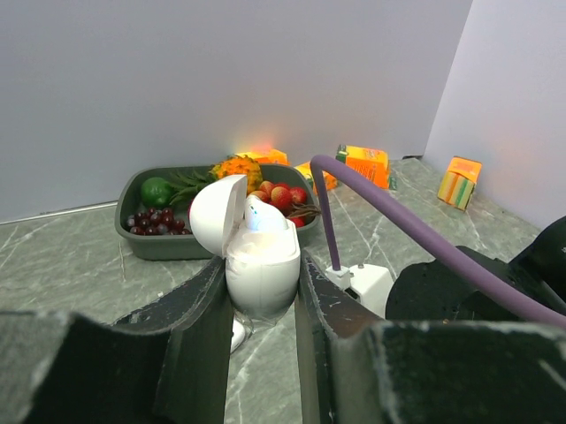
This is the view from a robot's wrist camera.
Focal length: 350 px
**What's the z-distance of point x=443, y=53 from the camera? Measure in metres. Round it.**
I'd say 0.88 metres.

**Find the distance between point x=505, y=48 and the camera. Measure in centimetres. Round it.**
Its depth is about 78 centimetres.

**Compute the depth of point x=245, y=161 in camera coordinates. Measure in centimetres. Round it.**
Approximately 69 centimetres.

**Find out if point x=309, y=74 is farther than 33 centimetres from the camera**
yes

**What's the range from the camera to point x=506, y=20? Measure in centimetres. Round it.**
Approximately 77 centimetres.

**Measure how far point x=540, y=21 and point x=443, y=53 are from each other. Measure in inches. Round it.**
Straight line: 8 inches.

